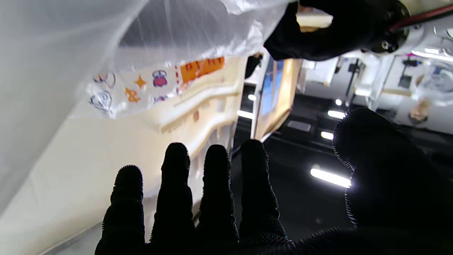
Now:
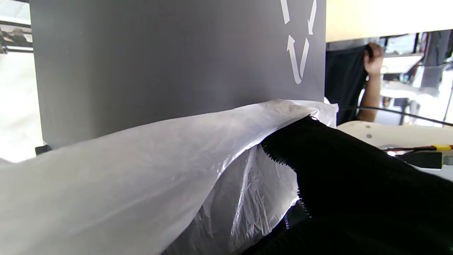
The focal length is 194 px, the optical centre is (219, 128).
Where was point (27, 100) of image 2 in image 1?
out of view
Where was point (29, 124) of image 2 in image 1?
out of view
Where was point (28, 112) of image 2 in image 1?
out of view
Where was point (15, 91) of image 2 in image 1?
out of view
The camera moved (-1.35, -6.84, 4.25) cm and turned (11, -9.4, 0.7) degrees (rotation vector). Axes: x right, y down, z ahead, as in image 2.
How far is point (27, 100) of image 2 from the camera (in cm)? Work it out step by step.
Same point in image 1: out of view, so can't triangulate
Depth by eye ≈ 28.1 cm
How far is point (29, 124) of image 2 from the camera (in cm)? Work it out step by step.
Same point in image 1: out of view, so can't triangulate
Depth by eye ≈ 28.2 cm
